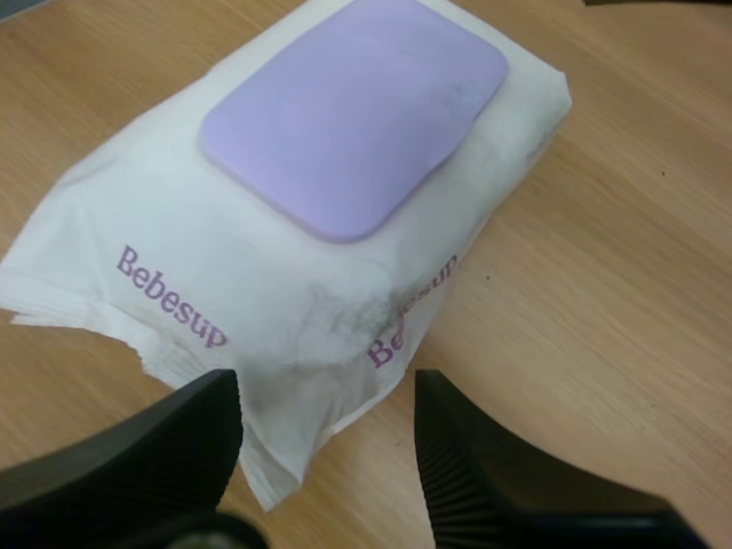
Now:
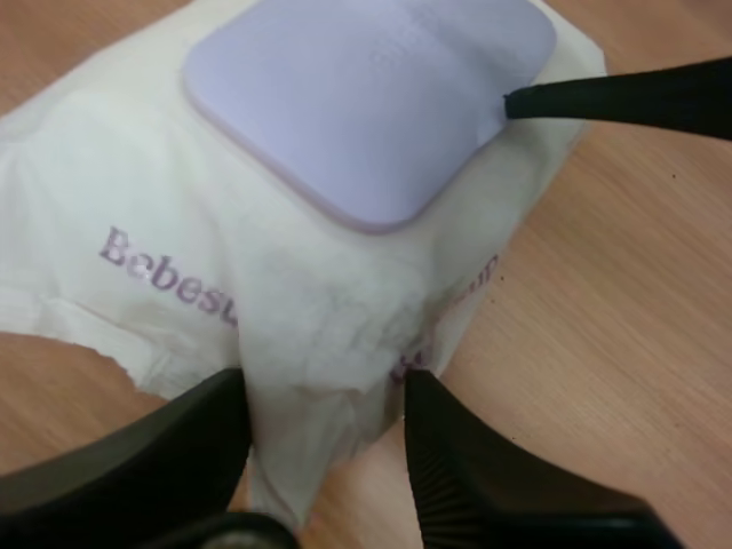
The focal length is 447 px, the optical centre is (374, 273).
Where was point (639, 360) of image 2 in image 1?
[619, 347]
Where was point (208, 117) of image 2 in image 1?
[219, 169]
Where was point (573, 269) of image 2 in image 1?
[556, 266]
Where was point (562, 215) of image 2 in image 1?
[547, 217]
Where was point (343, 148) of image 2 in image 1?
[320, 185]
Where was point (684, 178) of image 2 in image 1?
[673, 175]
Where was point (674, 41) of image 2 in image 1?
[669, 40]
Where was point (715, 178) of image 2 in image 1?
[706, 173]
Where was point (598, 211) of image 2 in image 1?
[583, 211]
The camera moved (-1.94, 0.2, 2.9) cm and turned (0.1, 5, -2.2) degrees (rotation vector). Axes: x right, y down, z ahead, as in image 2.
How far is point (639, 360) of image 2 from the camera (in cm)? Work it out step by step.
Same point in image 1: (619, 347)
Lens distortion: small
Corrected for the turn = (619, 347) rotated by (-0.1, -5, 2.2) degrees = (568, 353)
Shift in x = 568 − 639 = -71 px
Pixels from centre = 568 − 374 = 194 px
Depth = (focal length × move right − pixels from centre × move ahead) / shift = (447 × (-1.94) − 194 × 2.9) / (-71) = (-867.18 − 562.6) / (-71) = -1429.78 / (-71) = 20.1 cm
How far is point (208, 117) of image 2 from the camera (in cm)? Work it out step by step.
Same point in image 1: (219, 169)
Lens distortion: small
Corrected for the turn = (219, 169) rotated by (-0.1, -5, 2.2) degrees = (178, 159)
Shift in y = 159 − 117 = 42 px
Pixels from centre = 159 − 273 = -114 px
Depth = (focal length × move down − pixels from centre × move ahead) / shift = (447 × 0.2 − (-114) × 2.9) / 42 = (89.4 − (-330.6)) / 42 = 420 / 42 = 10.0 cm
